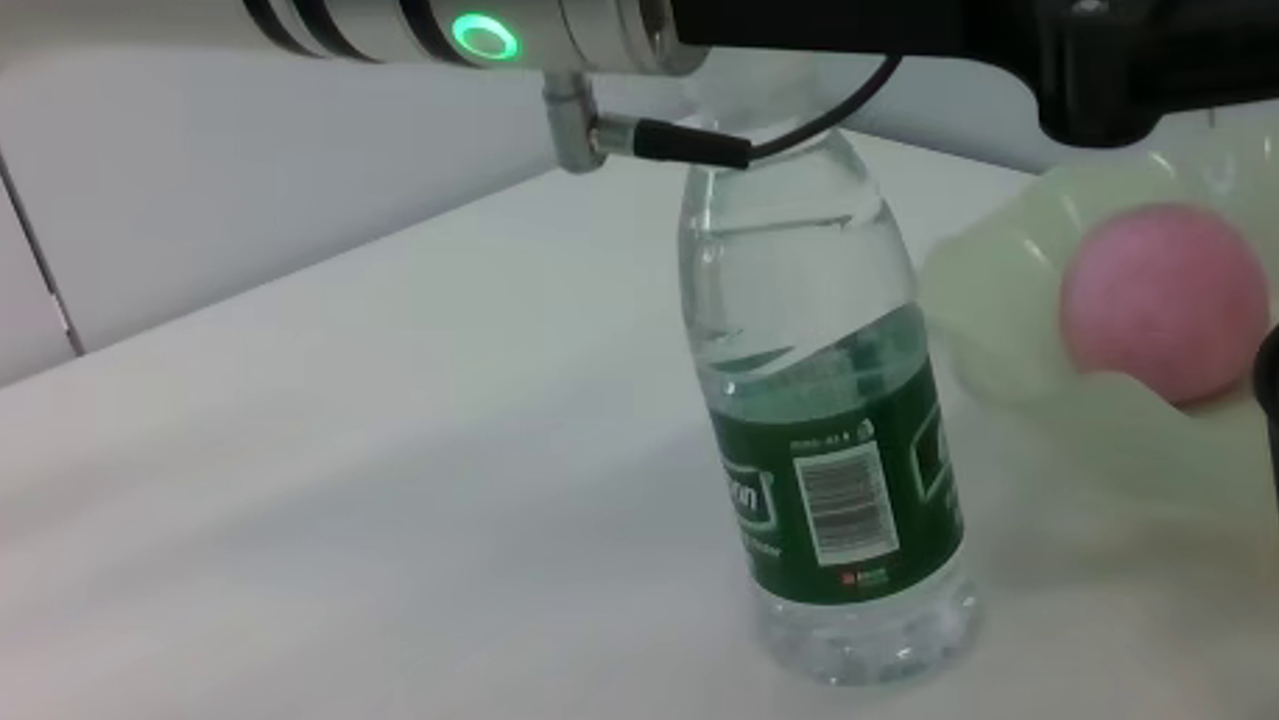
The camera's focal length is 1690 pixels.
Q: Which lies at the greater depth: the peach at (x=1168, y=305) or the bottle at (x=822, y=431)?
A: The peach.
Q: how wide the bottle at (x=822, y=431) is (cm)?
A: Approx. 5.6 cm.
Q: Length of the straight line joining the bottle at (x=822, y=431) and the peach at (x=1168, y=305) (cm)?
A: Approx. 15.1 cm.
